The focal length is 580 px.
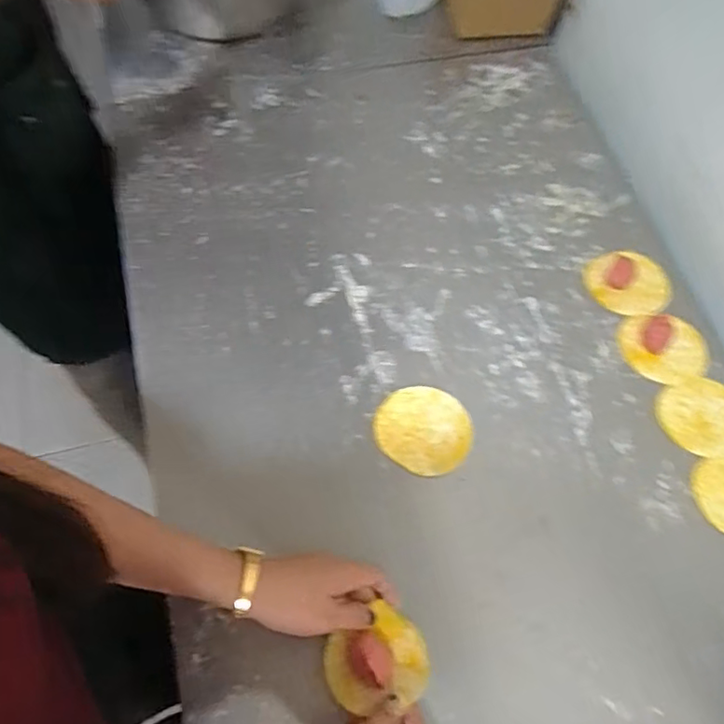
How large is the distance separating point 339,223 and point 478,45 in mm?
345

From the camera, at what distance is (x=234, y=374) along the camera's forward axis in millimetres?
572

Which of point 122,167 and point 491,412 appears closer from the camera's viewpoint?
point 491,412

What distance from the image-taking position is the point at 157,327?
1.906ft

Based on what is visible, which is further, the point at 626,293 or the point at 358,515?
the point at 626,293

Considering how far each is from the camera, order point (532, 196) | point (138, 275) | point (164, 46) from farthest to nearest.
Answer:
point (164, 46)
point (532, 196)
point (138, 275)

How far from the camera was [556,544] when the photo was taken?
1.676 feet

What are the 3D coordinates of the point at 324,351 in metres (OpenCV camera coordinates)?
(-0.038, -0.011, 0.588)

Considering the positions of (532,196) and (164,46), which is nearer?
(532,196)

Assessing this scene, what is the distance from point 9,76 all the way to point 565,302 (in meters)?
0.63

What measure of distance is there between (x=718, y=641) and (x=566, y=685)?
14.1 centimetres

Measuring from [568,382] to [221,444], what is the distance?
1.149 ft

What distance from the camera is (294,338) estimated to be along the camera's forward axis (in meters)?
0.59

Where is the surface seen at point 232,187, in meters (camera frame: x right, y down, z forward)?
(-0.148, -0.200, 0.663)

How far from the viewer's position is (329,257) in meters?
0.63

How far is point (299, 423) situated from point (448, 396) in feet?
0.48

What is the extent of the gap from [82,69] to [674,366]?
0.84 metres

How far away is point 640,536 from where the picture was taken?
52.4 centimetres

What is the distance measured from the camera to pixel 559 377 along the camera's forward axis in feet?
1.93

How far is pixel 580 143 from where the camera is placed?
0.72 meters

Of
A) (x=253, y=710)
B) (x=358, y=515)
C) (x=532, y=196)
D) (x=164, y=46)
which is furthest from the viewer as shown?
(x=164, y=46)

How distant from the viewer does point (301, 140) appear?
69.3cm

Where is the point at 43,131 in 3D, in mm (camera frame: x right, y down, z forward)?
(-353, -255, 643)
